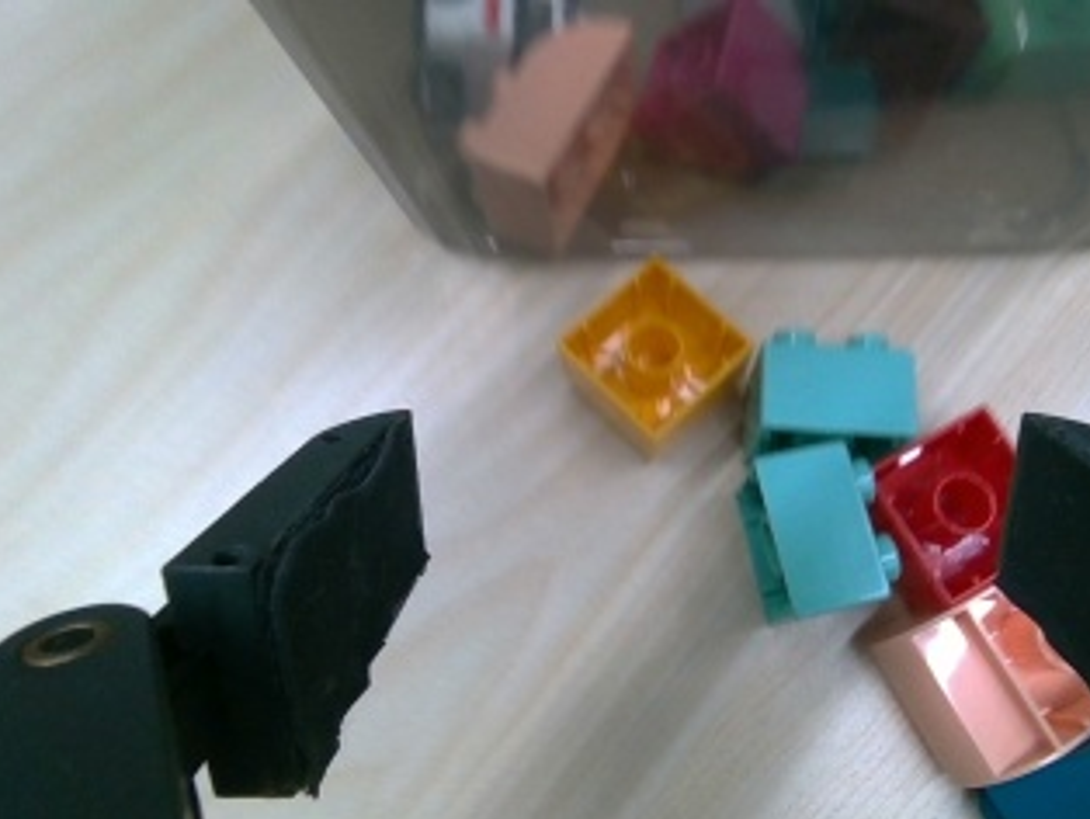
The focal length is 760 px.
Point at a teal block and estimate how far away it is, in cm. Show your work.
Location: (827, 567)
Opposite edges: (798, 447), (835, 610)
Size in the image = √((835 - 798)² + (610 - 447)²) = 167 px
True size ≈ 3.2 cm
Depth = focal length × true size / size in the image = 760 × 3.2 / 167 = 14.6 cm
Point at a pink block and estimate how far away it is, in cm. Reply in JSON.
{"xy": [539, 147], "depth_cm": 14.6}
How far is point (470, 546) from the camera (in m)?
0.17
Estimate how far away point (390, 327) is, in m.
0.19
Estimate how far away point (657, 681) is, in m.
0.17
